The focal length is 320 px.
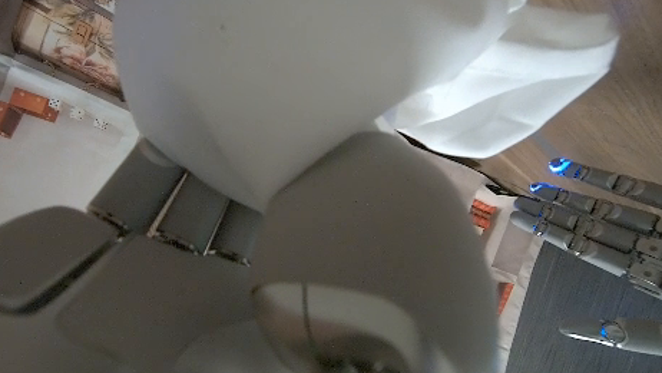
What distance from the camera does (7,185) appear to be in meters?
0.323

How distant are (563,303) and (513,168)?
4.025 feet

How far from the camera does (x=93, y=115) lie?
36.6cm

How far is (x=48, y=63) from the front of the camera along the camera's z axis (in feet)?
1.065

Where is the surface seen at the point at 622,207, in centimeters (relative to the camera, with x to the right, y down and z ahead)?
(28.1, 1.8, 36.1)

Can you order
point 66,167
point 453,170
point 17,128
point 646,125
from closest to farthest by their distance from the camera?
point 17,128 < point 66,167 < point 646,125 < point 453,170

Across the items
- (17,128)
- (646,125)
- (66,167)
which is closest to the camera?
(17,128)

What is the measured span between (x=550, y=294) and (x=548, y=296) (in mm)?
14

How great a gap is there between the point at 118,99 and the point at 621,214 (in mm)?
572

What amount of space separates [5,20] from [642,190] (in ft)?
2.204

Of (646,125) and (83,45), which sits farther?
(646,125)

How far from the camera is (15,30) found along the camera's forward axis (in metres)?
0.300

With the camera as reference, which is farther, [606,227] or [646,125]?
[646,125]

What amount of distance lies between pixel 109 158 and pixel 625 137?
0.647 metres

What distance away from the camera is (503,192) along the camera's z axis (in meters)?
0.859

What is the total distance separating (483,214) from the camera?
859 millimetres

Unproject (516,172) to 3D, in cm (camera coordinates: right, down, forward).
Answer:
(37.6, -2.7, 72.6)

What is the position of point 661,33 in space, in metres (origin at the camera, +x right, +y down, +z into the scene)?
(0.247, -0.108, 0.282)

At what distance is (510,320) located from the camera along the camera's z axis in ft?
3.152

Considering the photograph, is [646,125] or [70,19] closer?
[70,19]

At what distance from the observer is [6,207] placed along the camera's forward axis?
325 millimetres

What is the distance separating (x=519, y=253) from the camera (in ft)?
3.007

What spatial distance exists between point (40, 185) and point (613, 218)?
0.633 m
